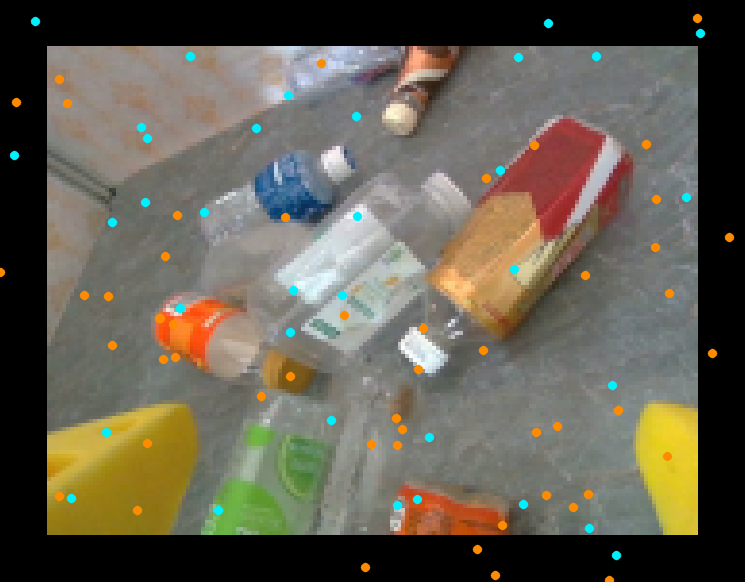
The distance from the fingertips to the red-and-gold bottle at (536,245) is 0.184 m.
